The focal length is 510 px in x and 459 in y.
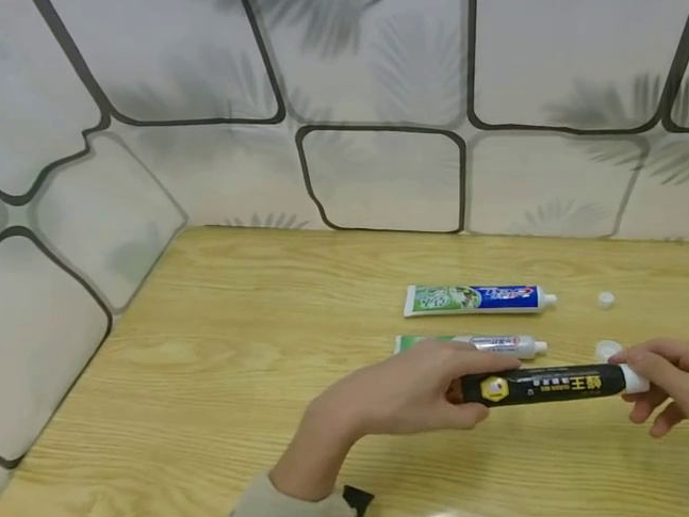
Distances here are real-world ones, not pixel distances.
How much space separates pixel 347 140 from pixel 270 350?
27.6 centimetres

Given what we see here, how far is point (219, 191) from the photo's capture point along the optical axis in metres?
0.693

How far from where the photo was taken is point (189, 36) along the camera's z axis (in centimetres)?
52.1

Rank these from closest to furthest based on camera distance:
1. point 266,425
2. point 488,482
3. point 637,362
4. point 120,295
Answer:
point 637,362 → point 488,482 → point 266,425 → point 120,295

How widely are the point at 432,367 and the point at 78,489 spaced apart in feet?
1.214

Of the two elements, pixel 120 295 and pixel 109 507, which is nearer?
pixel 109 507

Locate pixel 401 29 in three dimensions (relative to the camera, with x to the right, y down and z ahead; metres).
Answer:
(0.053, -0.232, 0.467)

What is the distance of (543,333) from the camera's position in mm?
540

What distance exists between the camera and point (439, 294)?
58.0 centimetres

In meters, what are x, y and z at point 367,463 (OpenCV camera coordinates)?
(0.022, 0.214, 0.481)

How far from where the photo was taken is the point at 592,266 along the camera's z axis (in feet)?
1.957

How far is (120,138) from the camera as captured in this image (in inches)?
24.50

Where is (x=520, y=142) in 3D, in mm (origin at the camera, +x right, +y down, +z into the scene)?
(190, -140, 535)

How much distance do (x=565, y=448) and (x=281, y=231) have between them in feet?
1.553

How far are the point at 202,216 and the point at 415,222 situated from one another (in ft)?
0.973

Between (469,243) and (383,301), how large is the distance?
15.7 centimetres

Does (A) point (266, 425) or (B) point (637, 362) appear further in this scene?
(A) point (266, 425)

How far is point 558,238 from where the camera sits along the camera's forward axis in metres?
0.653

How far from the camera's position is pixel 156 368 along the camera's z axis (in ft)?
1.968

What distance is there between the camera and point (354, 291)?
63.1 cm

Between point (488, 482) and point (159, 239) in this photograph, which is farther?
point (159, 239)

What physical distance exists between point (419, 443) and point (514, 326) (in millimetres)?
177

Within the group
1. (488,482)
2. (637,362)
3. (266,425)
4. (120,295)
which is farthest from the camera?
(120,295)
